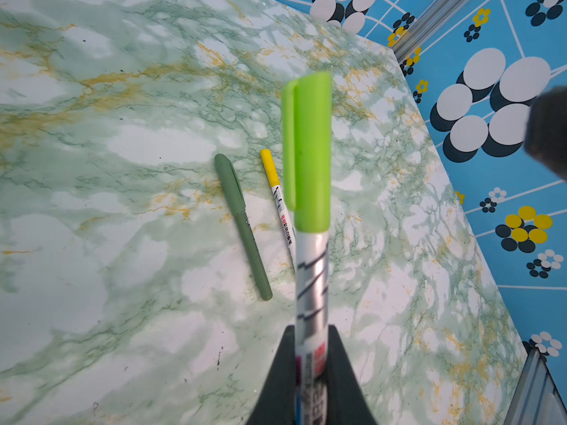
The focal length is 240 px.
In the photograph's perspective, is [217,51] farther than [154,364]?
Yes

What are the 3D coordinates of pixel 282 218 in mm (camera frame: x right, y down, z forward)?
(1, 4, 259)

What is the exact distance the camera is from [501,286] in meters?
0.509

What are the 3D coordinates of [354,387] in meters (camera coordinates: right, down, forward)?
(0.018, 0.041, 0.062)

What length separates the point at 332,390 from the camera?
62 mm

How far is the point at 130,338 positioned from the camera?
0.184 metres

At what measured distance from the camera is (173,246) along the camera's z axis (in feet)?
0.696

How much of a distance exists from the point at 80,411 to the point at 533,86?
0.740 m

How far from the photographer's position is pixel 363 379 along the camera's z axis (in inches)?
10.24

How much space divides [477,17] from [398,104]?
0.253 m

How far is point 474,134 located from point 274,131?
49.4cm

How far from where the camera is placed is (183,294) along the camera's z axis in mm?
206

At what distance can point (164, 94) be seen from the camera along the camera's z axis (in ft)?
0.807

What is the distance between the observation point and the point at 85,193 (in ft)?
0.641

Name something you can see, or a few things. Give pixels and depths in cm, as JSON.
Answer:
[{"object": "white pen", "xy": [311, 283], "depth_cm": 7.0}]

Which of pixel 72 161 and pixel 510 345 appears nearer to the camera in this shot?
pixel 72 161

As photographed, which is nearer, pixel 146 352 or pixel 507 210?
pixel 146 352

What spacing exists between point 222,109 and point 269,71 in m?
0.101
